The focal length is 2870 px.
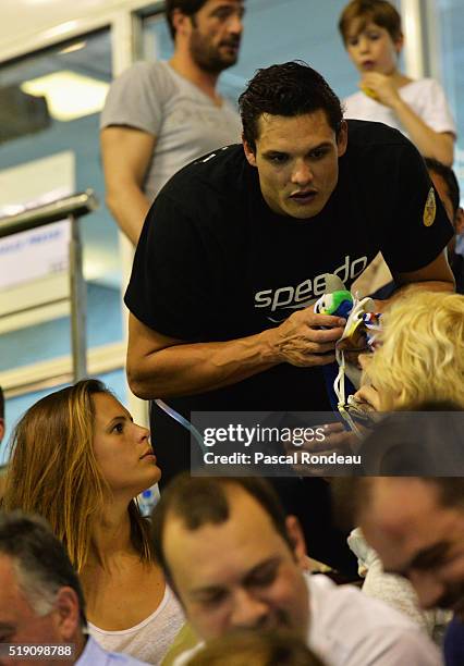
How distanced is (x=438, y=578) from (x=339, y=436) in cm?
133

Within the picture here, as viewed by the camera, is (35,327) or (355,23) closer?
(355,23)

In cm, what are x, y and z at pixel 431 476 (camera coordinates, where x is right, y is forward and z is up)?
(23, 326, -16)

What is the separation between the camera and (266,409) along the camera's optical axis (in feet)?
17.4

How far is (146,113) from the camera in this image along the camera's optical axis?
719cm

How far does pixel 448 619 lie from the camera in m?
3.66

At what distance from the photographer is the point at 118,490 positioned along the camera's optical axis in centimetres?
519

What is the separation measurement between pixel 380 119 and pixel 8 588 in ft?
14.0

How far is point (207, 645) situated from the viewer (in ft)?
9.53

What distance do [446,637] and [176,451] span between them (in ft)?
7.28

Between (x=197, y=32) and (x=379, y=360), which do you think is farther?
(x=197, y=32)

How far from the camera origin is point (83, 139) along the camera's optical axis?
10.6 metres

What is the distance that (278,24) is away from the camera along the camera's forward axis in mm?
9945

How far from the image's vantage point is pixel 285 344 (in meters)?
4.85

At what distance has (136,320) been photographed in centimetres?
536

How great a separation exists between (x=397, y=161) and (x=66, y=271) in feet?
11.8

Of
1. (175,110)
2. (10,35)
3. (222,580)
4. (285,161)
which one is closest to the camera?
(222,580)

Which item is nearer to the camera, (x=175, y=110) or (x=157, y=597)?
(x=157, y=597)

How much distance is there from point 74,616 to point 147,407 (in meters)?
4.99

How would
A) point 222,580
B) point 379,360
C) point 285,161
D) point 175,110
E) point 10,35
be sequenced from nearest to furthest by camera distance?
point 222,580, point 379,360, point 285,161, point 175,110, point 10,35

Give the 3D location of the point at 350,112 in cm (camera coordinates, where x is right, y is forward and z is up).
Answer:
(33, 806, 62)

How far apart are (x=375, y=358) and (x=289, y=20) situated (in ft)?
19.4

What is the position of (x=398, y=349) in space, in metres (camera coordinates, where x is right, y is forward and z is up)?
(0.23, 4.03, -0.02)
